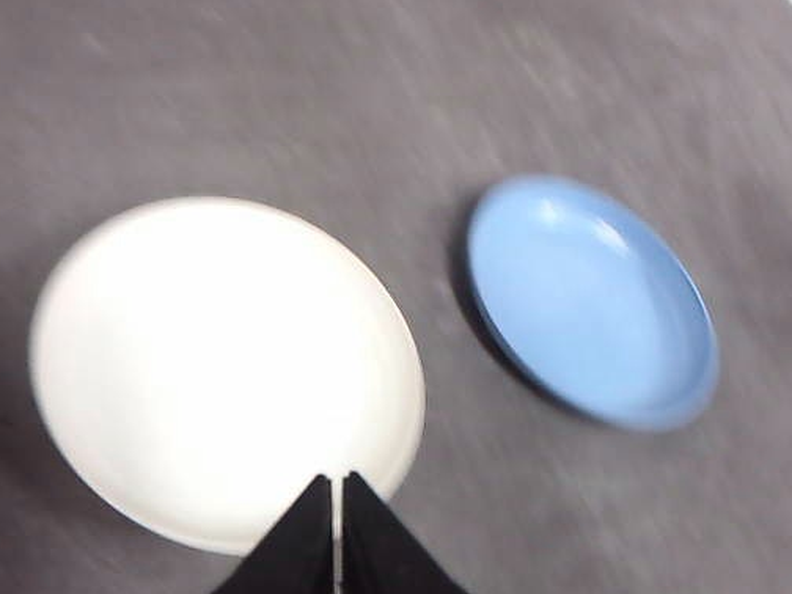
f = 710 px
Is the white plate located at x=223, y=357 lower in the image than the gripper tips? No.
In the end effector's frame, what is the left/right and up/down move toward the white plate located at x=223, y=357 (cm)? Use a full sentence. To center the white plate located at x=223, y=357 on the tool axis, the gripper moves 6.4 cm left and 8.4 cm down.
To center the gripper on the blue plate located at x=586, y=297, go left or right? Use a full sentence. In this image, the blue plate located at x=586, y=297 sits on the gripper's right.
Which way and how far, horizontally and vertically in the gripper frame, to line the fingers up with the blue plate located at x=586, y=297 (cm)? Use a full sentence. The alignment correction needed for the blue plate located at x=586, y=297 in the gripper's frame is 17.9 cm right and 9.4 cm down.
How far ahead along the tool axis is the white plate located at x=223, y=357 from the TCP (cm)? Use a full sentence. Counting only the direction the gripper points, the white plate located at x=223, y=357 is ahead of the jaw tips by 25.5 cm.
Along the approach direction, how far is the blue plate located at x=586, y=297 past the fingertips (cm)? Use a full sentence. The approach-axis offset between the TCP and the blue plate located at x=586, y=297 is 38.8 cm.
